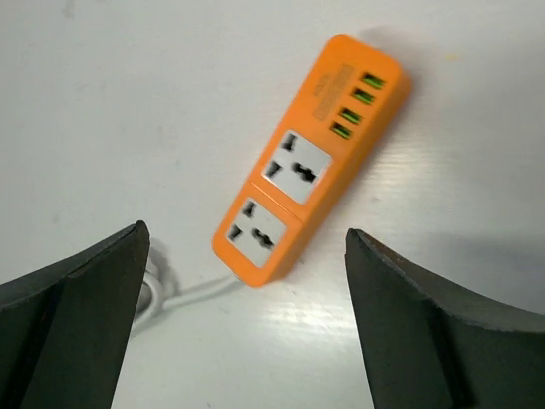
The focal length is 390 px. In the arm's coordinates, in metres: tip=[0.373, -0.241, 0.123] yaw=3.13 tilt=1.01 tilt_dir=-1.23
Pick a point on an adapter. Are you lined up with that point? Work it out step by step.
Adapter: at (355, 87)
Going straight down, the gripper lands at: (339, 223)
Error right in the image: about 0.020 m
Error up in the image: about 0.077 m
Image right, in the arm's axes = (cos(yaw), sin(yaw)) = (cos(3.13), sin(3.13)) = (-1.000, 0.012)
Image up, in the arm's axes = (-sin(yaw), cos(yaw)) = (-0.012, -1.000)
Move = error right * image right + error up * image up = 0.020 * (-1.000, 0.012) + 0.077 * (-0.012, -1.000) = (-0.021, -0.077) m
Target = tip + move = (0.373, -0.241) + (-0.021, -0.077) = (0.352, -0.318) m
Distance to move = sqrt((-0.021)^2 + (-0.077)^2) = 0.080 m
Lined up (within 0.02 m)? 0.080 >= 0.02, so no
